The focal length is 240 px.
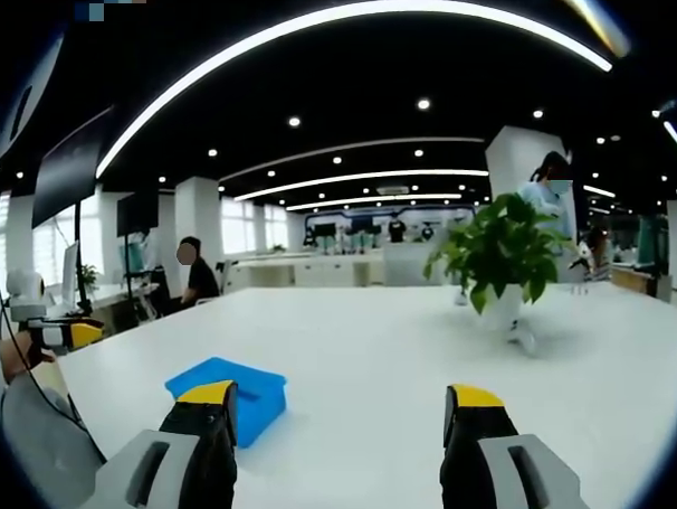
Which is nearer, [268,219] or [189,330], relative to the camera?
[189,330]

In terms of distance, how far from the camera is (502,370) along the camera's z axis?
0.314m

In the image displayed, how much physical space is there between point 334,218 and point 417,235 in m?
1.785

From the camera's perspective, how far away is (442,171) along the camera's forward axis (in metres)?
4.321

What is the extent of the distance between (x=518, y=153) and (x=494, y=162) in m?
0.745

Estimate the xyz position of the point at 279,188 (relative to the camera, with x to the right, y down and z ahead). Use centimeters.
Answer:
(-127.7, -145.5, 490.6)

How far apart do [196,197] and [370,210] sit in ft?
11.380

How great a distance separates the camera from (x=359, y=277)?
3.144 meters

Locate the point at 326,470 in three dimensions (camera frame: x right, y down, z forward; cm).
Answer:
(-1.3, 23.3, 17.5)

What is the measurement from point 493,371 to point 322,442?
320 mm

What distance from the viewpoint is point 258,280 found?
3601 millimetres

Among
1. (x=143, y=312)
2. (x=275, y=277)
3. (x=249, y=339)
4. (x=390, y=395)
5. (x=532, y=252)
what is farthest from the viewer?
(x=275, y=277)

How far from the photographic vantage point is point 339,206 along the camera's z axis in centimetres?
501.4

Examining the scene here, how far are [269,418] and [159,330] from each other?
633 millimetres

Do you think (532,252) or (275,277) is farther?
(275,277)

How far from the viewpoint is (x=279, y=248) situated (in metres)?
4.999

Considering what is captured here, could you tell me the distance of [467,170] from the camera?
4.114 metres

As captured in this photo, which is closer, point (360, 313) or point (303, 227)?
point (360, 313)

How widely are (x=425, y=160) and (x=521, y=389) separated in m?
4.906

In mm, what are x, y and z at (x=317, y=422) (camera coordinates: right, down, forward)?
(-29, 230, 264)

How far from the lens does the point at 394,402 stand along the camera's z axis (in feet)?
0.975

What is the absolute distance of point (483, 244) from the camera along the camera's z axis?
0.440 meters

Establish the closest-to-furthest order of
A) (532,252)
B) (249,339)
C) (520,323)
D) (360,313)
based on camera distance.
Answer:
(532,252) → (520,323) → (249,339) → (360,313)
